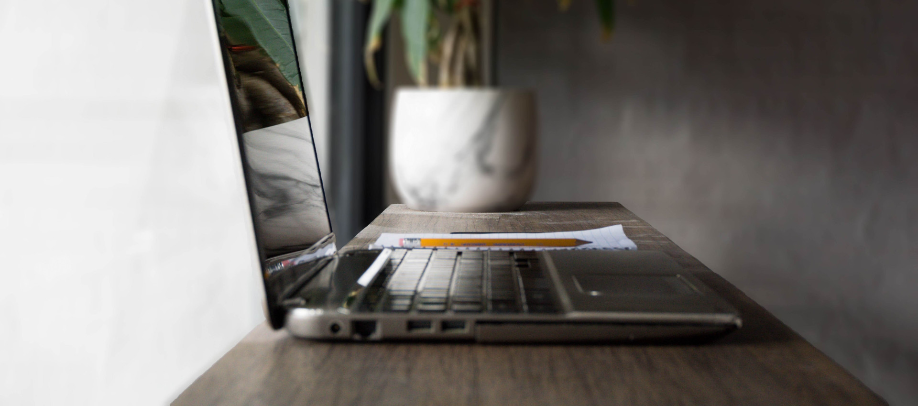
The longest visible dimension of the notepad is 8.4 inches.
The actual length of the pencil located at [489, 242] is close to 5.9 inches.
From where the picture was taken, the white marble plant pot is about 33.0 inches away.
